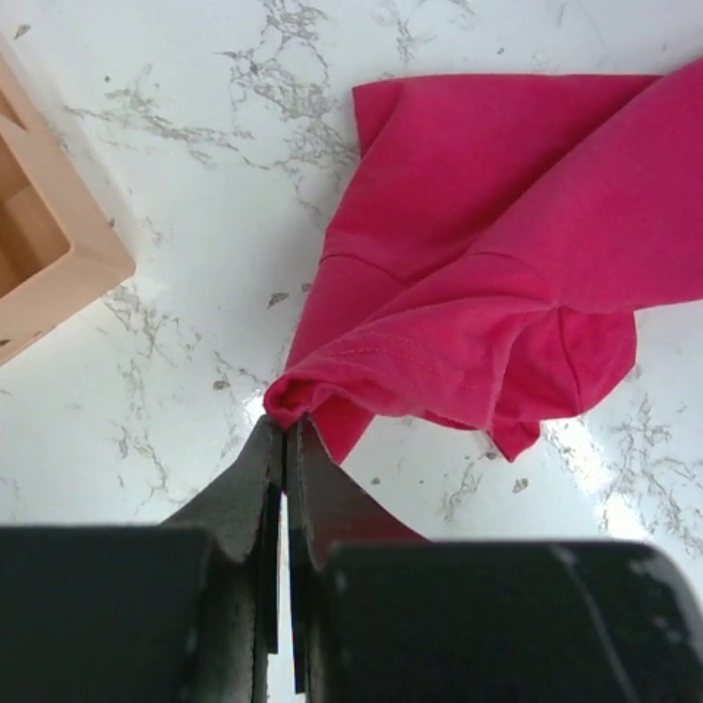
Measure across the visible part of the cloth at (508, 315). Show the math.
Physical size ≈ 21.3 cm
Edges: (507, 77), (510, 459)
Size in the image = sqrt((510 - 507)^2 + (459 - 77)^2) = 382 px
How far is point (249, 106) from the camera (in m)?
0.34
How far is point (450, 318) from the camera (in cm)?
22.2
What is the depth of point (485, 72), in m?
0.34
